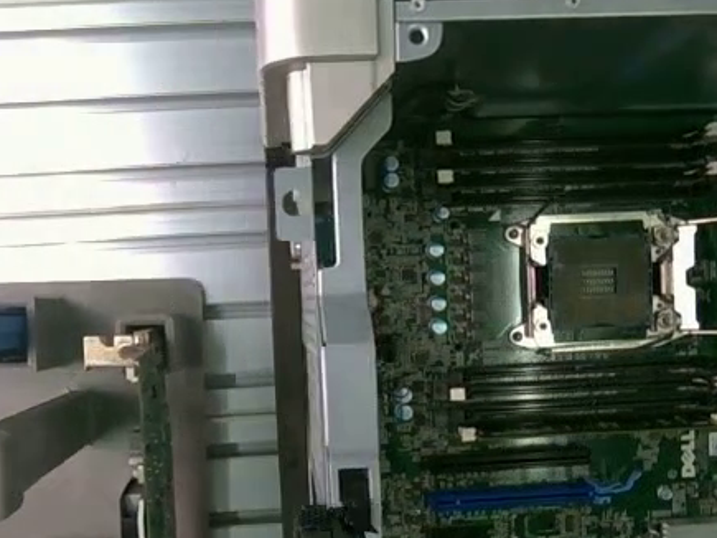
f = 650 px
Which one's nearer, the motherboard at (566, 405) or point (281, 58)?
Point (281, 58) is nearer the lens.

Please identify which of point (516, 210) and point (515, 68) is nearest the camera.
Point (515, 68), it seems.

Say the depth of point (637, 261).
37.1 cm.

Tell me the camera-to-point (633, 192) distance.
Its depth is about 37.3 cm.

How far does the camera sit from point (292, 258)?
The camera is 34.7 cm from point (292, 258).

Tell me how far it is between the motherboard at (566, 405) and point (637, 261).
~8.8 cm

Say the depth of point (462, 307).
Approximately 36.0 cm.

